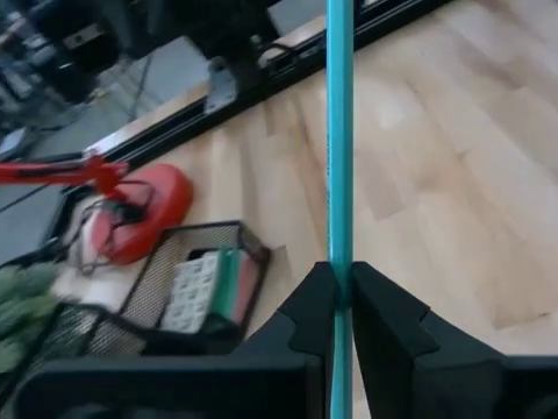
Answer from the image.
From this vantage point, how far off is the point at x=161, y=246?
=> 384 mm
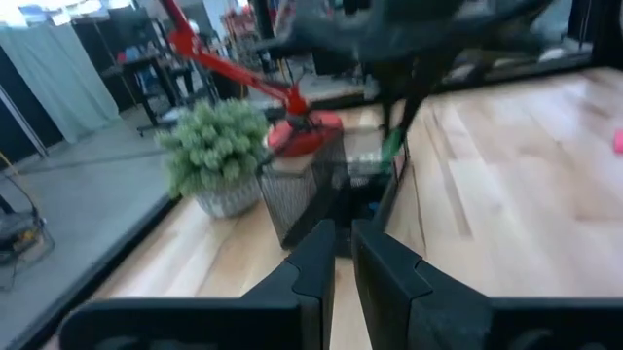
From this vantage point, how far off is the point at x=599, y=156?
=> 375 mm
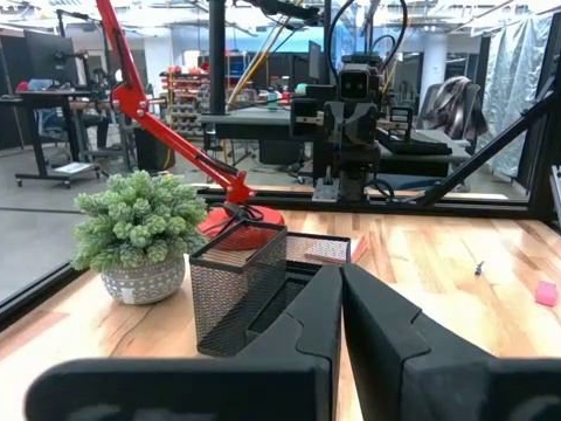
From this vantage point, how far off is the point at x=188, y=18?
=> 4109 mm
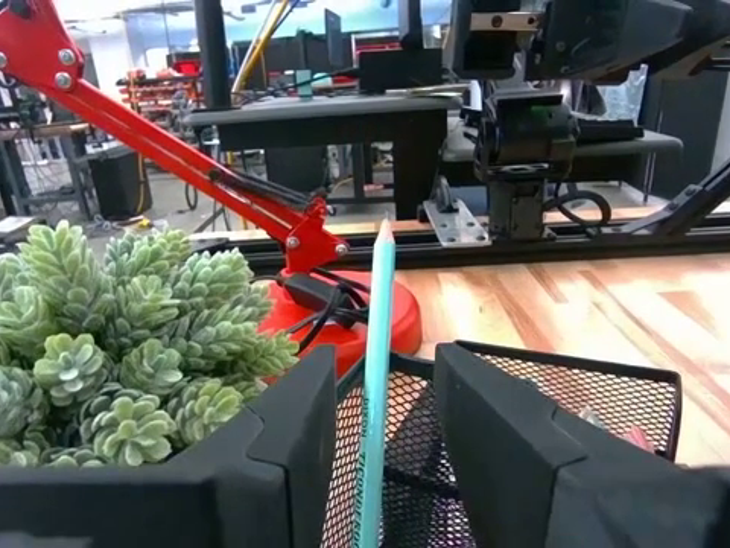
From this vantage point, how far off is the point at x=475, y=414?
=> 82 mm
